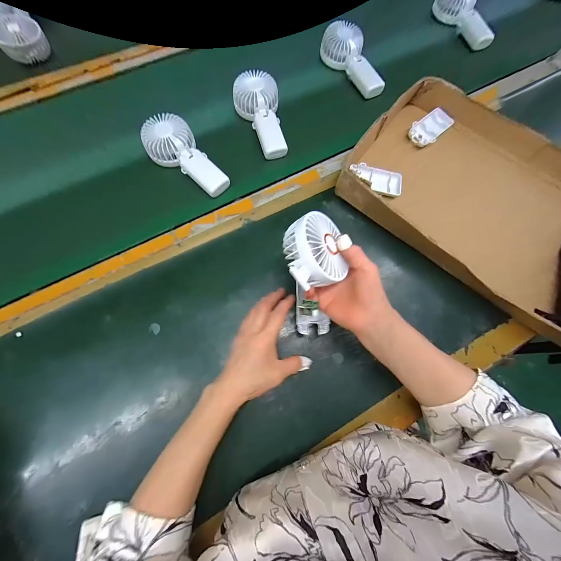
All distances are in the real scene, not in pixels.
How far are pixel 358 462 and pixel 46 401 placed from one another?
0.412 meters

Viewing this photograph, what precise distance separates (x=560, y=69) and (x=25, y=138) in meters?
1.214

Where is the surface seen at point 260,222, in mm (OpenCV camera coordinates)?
(-34, -99, 414)

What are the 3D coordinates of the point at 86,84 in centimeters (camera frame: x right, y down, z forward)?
(-42.3, -42.6, 52.5)

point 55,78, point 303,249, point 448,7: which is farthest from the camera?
point 448,7

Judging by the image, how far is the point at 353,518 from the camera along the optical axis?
19.8 centimetres

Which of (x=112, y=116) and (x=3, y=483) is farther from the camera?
(x=112, y=116)

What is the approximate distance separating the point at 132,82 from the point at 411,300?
2.380 ft

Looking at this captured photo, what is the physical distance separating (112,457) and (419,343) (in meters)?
0.414

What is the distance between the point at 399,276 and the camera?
0.393 meters

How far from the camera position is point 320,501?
21.5cm

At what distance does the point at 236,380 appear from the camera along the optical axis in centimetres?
27.8

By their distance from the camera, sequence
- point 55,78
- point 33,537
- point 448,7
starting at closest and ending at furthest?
1. point 33,537
2. point 55,78
3. point 448,7

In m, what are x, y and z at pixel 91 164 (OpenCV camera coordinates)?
(-0.447, -0.274, 0.570)

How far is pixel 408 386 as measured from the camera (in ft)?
0.948

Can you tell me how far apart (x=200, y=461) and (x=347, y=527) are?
0.155 m

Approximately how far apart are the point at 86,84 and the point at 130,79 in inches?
3.75

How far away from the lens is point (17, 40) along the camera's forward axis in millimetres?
503

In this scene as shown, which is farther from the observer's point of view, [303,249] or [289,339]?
[289,339]

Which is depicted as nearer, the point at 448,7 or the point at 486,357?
the point at 486,357

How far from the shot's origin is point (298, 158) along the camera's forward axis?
0.637 metres

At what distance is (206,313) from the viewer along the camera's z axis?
36.8cm

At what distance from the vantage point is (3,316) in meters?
0.359
